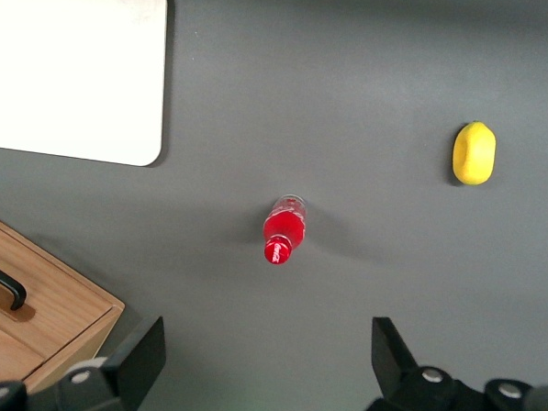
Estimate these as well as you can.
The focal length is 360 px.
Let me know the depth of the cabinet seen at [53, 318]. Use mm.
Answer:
approximately 516 millimeters
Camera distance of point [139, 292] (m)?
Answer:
approximately 0.619 meters
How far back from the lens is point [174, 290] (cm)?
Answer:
approximately 60.9 centimeters
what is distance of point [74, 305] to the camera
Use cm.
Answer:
approximately 55.8 centimeters
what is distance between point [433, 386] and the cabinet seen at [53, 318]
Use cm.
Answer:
approximately 56.8 centimeters
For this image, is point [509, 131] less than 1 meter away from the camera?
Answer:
yes
